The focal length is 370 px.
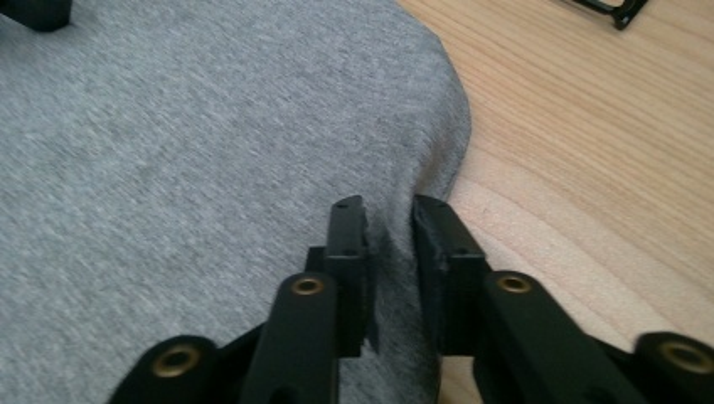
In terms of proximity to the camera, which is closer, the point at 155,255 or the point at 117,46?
the point at 155,255

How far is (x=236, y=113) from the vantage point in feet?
0.39

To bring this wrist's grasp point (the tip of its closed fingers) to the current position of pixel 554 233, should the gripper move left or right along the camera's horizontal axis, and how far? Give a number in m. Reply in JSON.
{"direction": "right", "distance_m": 0.052}

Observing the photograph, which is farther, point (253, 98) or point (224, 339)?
point (253, 98)

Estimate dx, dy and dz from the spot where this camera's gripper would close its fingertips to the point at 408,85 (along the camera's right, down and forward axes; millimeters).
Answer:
(8, -43, 3)

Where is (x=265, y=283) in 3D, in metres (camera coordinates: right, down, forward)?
(-0.023, 0.020, 0.091)

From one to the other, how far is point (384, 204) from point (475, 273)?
3.3 cm

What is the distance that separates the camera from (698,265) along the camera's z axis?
0.10 meters

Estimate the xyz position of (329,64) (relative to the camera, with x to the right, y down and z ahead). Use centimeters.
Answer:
(-0.9, -4.7, 12.6)

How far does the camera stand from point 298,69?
12.7 centimetres

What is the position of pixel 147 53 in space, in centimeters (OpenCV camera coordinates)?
(-7.9, -5.6, 13.7)

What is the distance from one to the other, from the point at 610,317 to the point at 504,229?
0.04 m

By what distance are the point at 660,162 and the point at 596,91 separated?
31 millimetres

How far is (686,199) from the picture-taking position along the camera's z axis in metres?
0.11

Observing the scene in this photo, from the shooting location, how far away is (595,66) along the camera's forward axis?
0.13 meters

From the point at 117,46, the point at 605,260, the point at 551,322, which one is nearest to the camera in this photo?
the point at 551,322

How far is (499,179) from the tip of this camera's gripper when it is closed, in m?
0.04

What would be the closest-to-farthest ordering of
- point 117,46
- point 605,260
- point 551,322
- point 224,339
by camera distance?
point 551,322
point 224,339
point 605,260
point 117,46

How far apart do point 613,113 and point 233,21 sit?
0.474 feet

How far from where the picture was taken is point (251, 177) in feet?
0.34

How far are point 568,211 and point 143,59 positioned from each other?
15.7 centimetres

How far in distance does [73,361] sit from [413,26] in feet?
0.46

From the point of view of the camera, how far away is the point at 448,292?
7.0 centimetres

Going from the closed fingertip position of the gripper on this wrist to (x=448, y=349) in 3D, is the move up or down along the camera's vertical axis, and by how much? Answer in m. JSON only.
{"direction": "down", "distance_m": 0.023}

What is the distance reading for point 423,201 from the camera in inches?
3.60

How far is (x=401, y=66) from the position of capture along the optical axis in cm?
12.1
